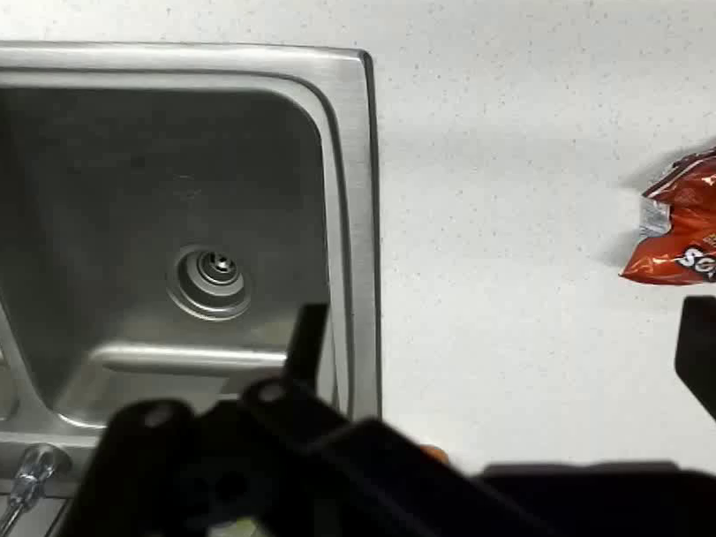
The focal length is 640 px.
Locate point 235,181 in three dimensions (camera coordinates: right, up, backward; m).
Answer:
(-0.139, 0.099, -0.738)

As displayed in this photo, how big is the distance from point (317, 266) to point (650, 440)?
0.428m

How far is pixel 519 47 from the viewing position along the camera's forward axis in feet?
1.641

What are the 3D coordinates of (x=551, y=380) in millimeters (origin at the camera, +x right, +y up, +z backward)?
(205, -118, -679)

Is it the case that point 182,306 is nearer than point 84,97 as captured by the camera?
No

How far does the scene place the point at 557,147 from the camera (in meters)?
0.541

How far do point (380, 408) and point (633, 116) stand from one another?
0.404m

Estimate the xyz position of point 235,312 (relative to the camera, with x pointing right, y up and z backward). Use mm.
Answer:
(-159, -56, -844)

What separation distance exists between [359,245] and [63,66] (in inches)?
11.74

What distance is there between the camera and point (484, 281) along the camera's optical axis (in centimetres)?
62.1

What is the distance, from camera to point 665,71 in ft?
1.629

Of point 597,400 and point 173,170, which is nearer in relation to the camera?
point 597,400

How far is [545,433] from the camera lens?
721 mm

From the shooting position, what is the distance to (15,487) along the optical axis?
822 millimetres

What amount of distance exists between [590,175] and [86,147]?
1.784 feet

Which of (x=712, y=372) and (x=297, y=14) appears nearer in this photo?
(x=712, y=372)

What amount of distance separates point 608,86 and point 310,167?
294 mm

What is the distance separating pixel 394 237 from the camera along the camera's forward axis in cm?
60.6

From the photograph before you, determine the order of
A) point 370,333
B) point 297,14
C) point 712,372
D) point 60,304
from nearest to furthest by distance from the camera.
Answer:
point 712,372 → point 297,14 → point 370,333 → point 60,304

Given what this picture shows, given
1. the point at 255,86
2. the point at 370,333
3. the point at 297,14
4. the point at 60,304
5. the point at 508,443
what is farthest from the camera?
the point at 60,304

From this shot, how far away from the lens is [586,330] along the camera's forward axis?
63.9 centimetres

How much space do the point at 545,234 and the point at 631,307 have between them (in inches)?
4.78

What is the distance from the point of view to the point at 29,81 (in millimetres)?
567
